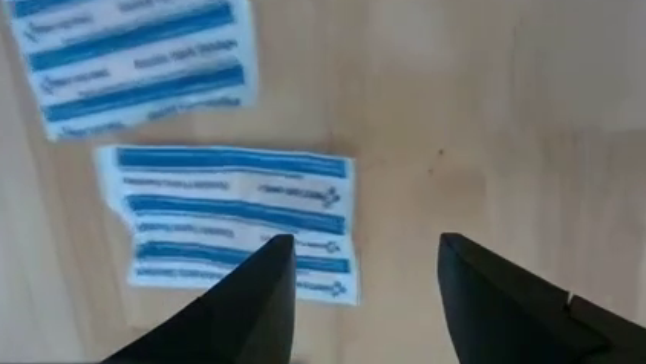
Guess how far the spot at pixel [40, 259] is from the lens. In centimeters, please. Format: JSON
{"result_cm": 20.9}
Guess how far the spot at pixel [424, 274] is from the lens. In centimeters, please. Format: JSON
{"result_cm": 16.0}
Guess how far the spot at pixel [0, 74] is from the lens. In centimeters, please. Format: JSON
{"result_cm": 18.0}
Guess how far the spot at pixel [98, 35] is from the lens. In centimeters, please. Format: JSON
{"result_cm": 16.2}
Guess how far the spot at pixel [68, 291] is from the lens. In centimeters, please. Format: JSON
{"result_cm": 21.0}
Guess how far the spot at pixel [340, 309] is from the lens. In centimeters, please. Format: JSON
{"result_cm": 17.1}
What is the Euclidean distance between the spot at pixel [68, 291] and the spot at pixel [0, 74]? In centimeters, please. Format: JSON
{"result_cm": 9.0}
